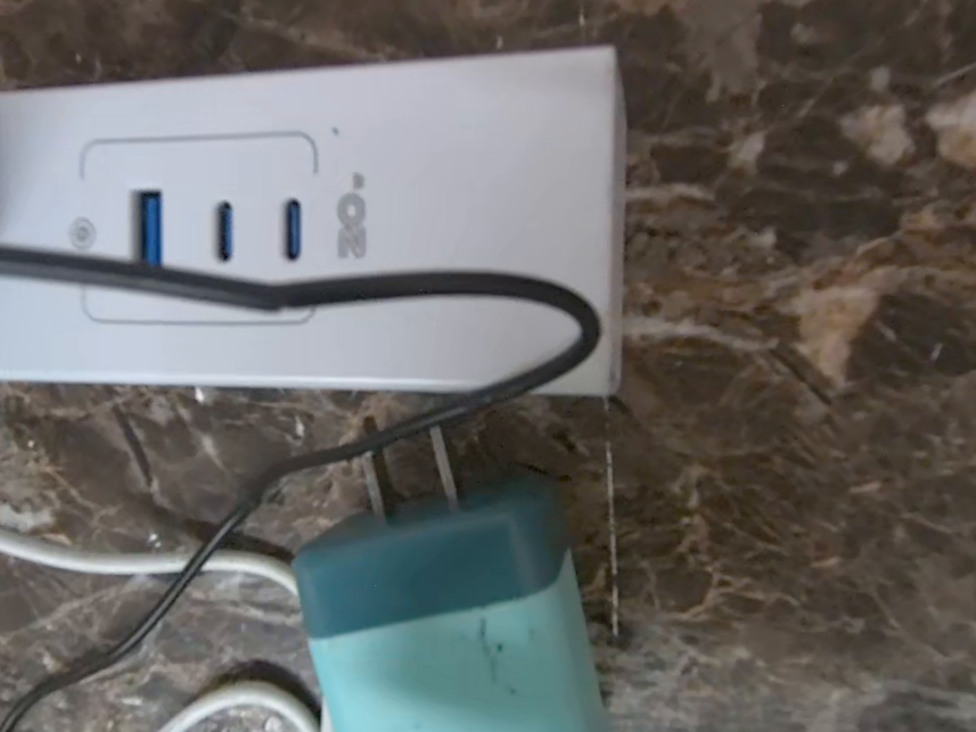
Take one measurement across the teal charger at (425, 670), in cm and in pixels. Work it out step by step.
True span ≈ 4.2 cm
Opposite edges: (322, 693), (586, 636)
Span in pixels = √((586 - 322)² + (693 - 636)²) = 270 px
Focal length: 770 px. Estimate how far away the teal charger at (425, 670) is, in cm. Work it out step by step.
Distance from the camera = focal length × true span / span in pixels = 770 × 4.2 / 270 = 12.0 cm
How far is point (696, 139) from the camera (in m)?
0.127
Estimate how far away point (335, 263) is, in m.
0.110
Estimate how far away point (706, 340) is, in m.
0.129
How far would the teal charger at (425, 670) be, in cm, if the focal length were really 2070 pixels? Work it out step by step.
Distance from the camera = focal length × true span / span in pixels = 2070 × 4.2 / 270 = 32.2 cm
